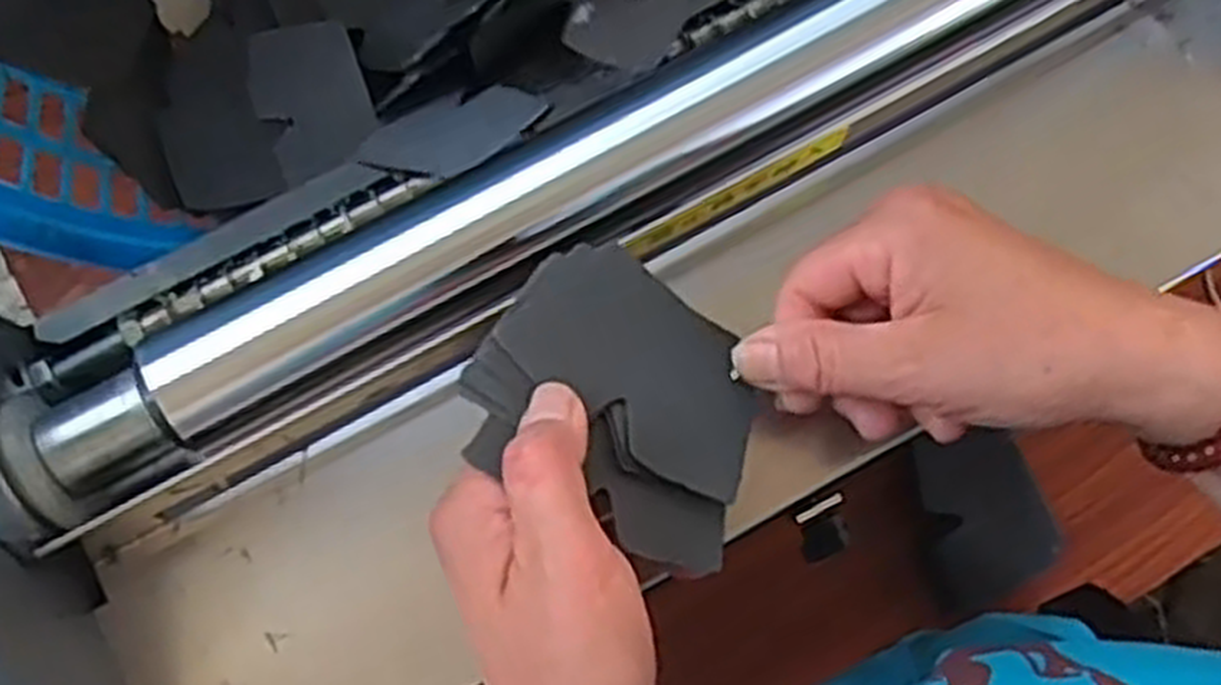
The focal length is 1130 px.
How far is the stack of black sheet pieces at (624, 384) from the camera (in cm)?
33.9
